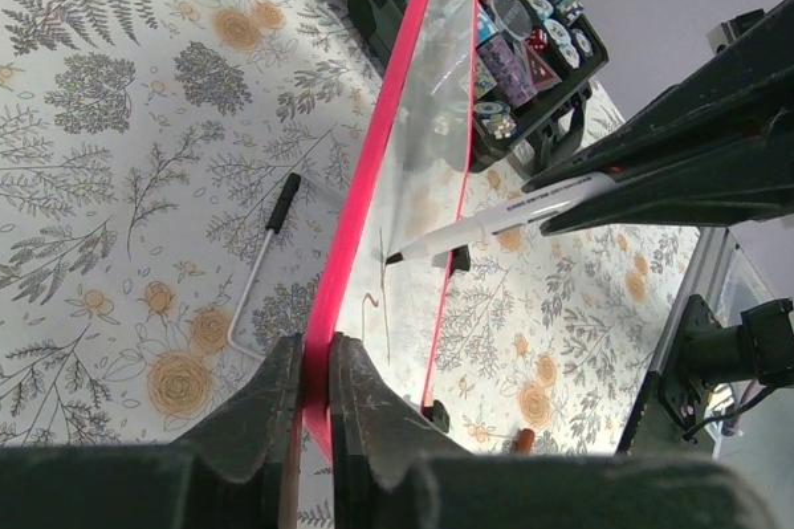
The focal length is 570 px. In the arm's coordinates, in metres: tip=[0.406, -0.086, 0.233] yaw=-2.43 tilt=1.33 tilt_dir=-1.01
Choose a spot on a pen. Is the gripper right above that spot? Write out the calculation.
Pen: at (549, 200)
Spot straight below the gripper: (128, 444)
Gap right in the picture ≈ 0.078 m
Gap up in the picture ≈ 0.060 m
Picture right, in the arm's axes = (cos(yaw), sin(yaw)) = (cos(-2.43), sin(-2.43)) = (-0.757, -0.653)
Picture up, in the arm's axes = (-sin(yaw), cos(yaw)) = (0.653, -0.757)
Move = gap right × picture right + gap up × picture up = 0.078 × (-0.757, -0.653) + 0.060 × (0.653, -0.757) = (-0.020, -0.096) m
New position = tip + move = (0.406, -0.086) + (-0.020, -0.096) = (0.386, -0.182) m
Distance to move = √((-0.020)² + (-0.096)²) = 0.098 m
Lined up (within 0.02 m)? 0.098 ≥ 0.02, so no
